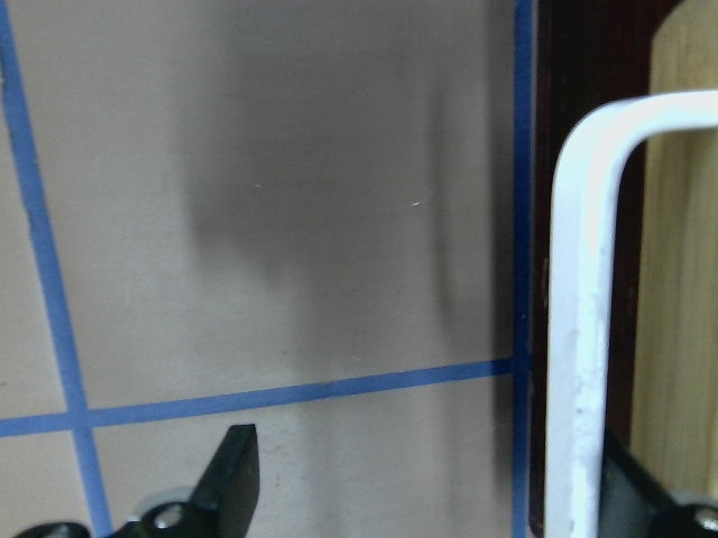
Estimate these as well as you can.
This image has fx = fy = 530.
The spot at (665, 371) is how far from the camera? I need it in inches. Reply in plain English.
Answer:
The spot at (665, 371) appears at a camera distance of 6.9 inches.
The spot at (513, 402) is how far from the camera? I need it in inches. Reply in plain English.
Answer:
The spot at (513, 402) appears at a camera distance of 12.5 inches.
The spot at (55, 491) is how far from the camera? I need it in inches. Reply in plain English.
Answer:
The spot at (55, 491) appears at a camera distance of 11.0 inches.
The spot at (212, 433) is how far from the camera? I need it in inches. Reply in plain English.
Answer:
The spot at (212, 433) appears at a camera distance of 11.3 inches.
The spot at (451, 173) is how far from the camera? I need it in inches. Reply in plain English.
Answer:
The spot at (451, 173) appears at a camera distance of 10.9 inches.
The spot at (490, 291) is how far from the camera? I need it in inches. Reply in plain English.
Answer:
The spot at (490, 291) appears at a camera distance of 11.7 inches.
